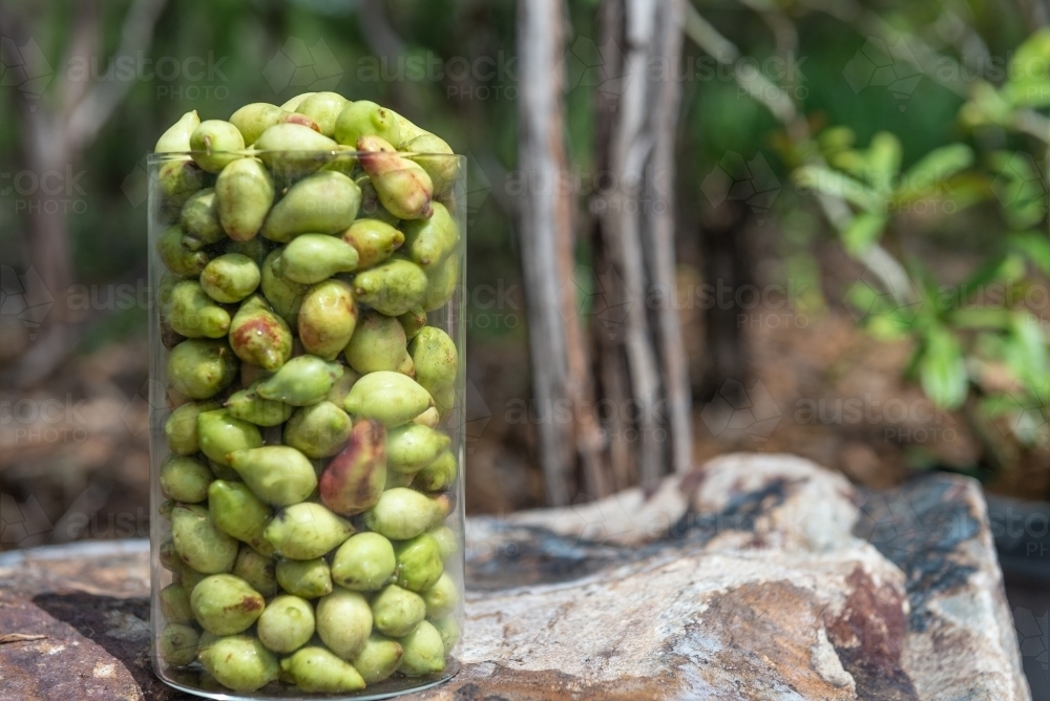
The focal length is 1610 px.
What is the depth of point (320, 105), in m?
0.519
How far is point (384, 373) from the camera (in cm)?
50.7
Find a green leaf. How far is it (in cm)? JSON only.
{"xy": [839, 187], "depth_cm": 81.8}
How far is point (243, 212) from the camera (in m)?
0.496
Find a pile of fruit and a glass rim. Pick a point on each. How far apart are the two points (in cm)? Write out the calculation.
Pile of fruit: at (307, 395), depth ≈ 49.5 cm
Glass rim: at (288, 151), depth ≈ 49.9 cm
Offset across the image ≈ 7.5 cm
Depth offset = 49.9 − 49.5 = 0.4 cm
Straight-line distance = √(offset across the image² + depth offset²) = √(7.5² + 0.4²) = 7.5 cm
